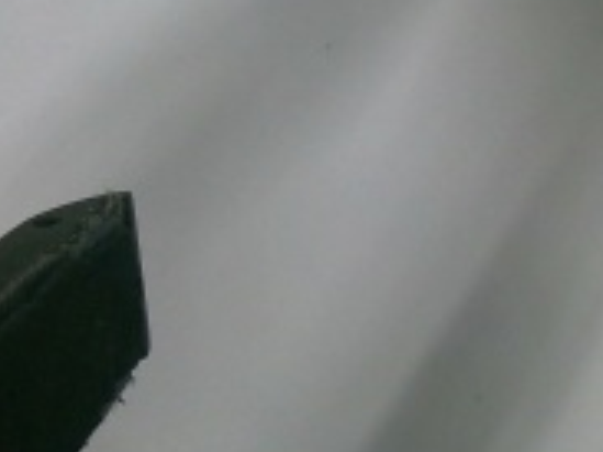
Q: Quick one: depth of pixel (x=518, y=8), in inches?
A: 7.8
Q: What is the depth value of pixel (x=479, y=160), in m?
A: 0.187
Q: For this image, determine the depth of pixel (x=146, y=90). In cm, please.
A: 20.8
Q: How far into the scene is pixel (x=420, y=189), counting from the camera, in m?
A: 0.187
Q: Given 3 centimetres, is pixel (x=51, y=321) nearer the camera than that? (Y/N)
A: N
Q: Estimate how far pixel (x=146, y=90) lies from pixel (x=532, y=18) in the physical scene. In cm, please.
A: 11.2
